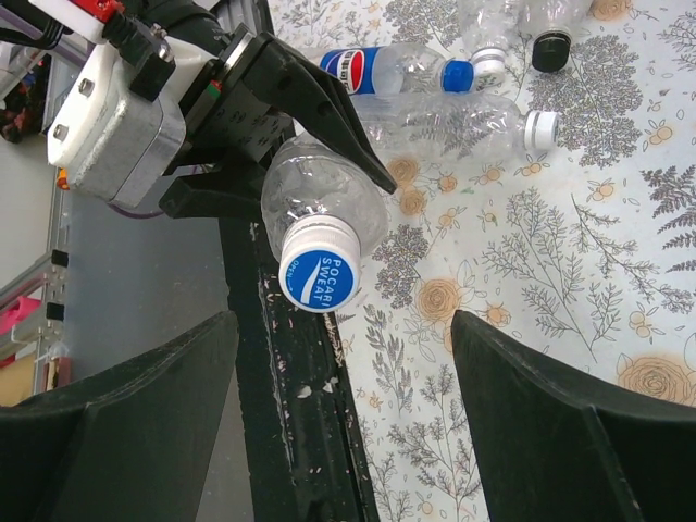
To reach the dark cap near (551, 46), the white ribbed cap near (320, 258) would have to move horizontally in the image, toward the right.
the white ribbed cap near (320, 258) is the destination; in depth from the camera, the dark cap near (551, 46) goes closer
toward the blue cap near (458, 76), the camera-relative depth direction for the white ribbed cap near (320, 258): farther
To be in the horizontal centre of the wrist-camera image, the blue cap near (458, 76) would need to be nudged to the left.
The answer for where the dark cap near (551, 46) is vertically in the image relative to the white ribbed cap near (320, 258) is up.
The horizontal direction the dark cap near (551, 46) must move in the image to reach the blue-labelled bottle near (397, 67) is left.
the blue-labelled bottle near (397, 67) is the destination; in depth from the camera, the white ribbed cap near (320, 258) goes farther
